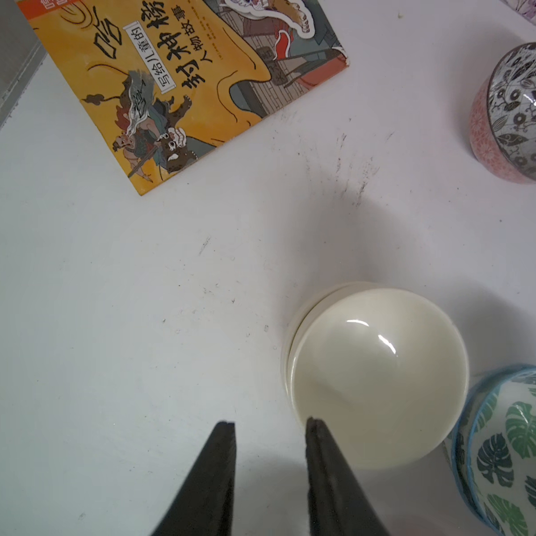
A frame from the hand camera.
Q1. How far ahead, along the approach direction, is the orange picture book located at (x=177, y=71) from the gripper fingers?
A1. 0.238 meters

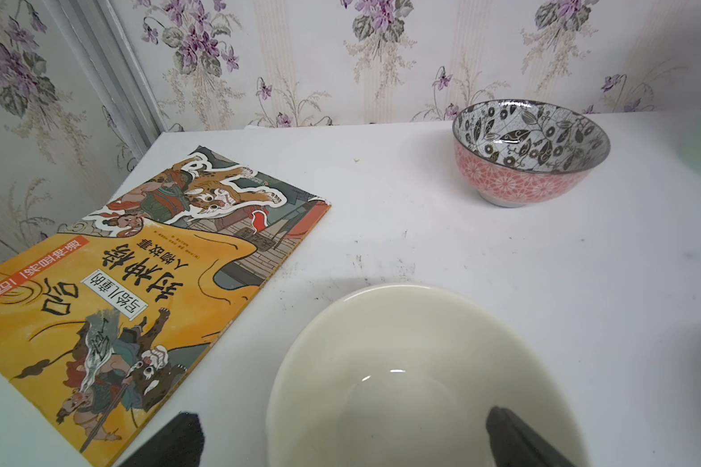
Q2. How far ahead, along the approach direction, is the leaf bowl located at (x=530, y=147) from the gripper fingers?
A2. 0.242 meters

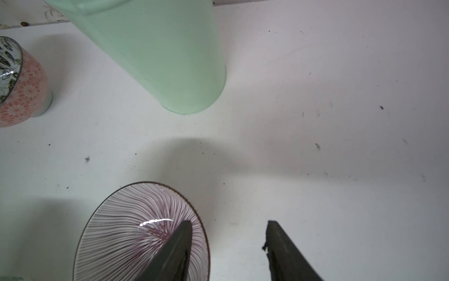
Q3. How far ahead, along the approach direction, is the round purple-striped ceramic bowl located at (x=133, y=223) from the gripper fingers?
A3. 0.048 meters

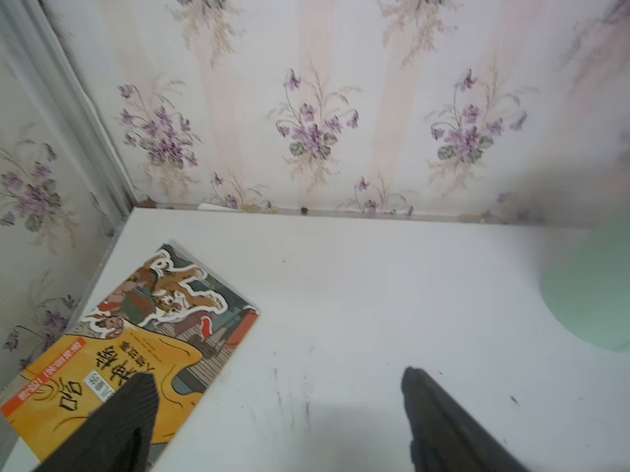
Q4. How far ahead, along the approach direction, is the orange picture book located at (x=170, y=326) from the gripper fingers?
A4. 0.209 meters

